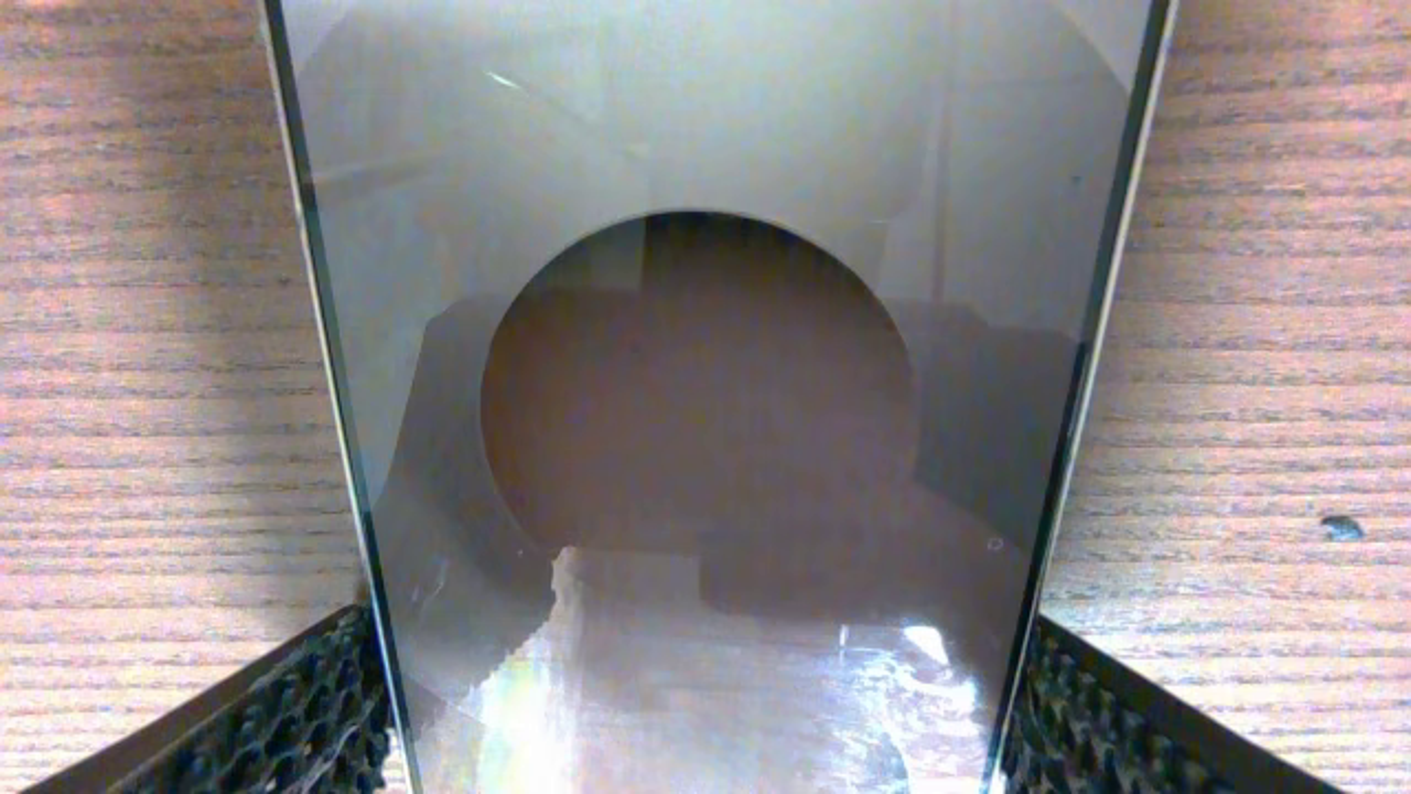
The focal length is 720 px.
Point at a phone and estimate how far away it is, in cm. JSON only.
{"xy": [713, 232], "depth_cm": 7.6}
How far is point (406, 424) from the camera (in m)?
0.084
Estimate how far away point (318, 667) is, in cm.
7.7
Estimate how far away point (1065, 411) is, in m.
0.084
